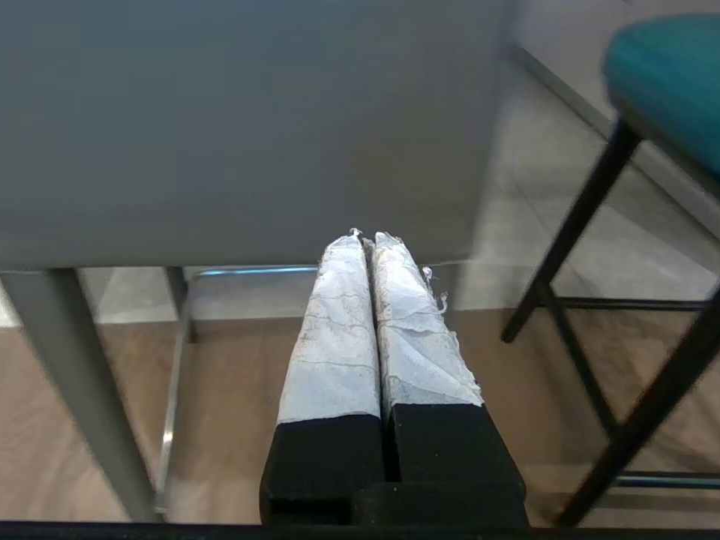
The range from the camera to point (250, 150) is 11.6 inches.
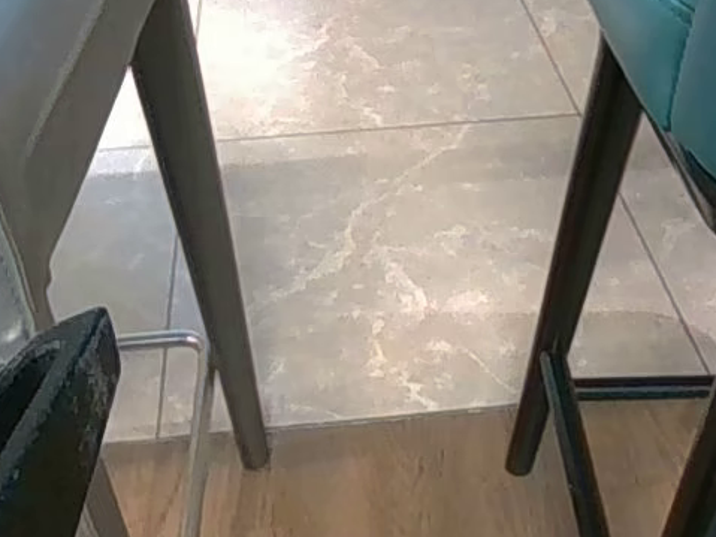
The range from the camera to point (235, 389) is 34.4 inches.
